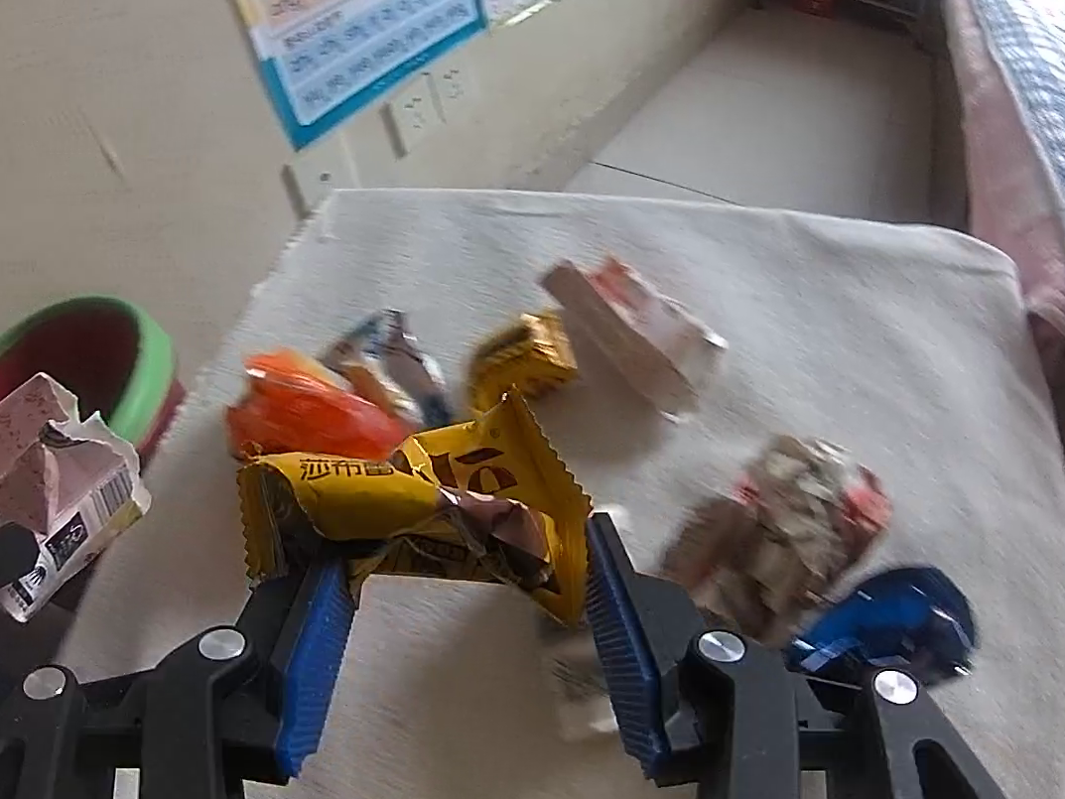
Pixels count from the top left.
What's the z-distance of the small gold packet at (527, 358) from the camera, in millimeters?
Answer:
294
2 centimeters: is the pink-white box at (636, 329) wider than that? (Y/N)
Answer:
Y
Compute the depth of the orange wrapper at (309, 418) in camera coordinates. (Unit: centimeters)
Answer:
27.0
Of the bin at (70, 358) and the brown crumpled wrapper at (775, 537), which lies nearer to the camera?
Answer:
brown crumpled wrapper
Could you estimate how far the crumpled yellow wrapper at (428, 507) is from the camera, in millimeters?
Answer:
102
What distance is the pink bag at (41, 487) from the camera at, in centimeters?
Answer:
17.2
